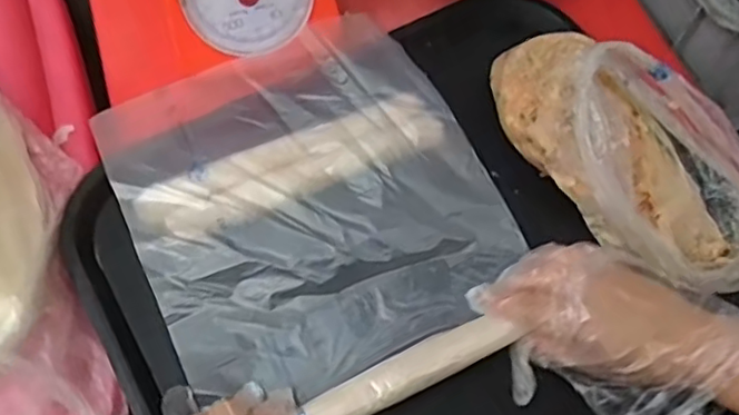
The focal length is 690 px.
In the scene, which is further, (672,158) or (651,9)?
(651,9)

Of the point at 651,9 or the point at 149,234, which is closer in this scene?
the point at 149,234

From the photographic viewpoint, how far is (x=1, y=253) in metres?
0.430

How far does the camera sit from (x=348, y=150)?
51.1cm

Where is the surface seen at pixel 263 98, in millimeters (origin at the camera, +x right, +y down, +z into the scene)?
(-83, -85, 532)

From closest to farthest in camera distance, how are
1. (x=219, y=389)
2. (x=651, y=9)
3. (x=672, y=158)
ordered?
(x=219, y=389) < (x=672, y=158) < (x=651, y=9)

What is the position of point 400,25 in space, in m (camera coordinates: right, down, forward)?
(0.027, -0.162, 0.602)

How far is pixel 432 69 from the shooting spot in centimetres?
61.7

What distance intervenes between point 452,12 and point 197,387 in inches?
14.58

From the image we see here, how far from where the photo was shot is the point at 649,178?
50.0 cm

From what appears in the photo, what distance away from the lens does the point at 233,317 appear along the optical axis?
472 millimetres

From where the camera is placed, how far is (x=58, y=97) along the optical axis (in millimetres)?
556

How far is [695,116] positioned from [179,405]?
40.5 cm

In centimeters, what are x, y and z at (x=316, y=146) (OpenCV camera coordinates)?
(-4.0, -4.6, 51.3)

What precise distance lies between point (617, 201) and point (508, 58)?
0.516ft

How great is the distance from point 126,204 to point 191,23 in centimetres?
15.5

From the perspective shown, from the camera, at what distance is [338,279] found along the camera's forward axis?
484 mm

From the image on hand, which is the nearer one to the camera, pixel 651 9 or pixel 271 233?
pixel 271 233

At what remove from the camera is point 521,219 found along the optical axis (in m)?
0.619

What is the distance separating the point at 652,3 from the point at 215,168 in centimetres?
44.5

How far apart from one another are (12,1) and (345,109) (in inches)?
12.24

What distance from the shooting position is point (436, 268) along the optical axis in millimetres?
495

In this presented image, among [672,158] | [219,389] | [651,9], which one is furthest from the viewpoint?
[651,9]
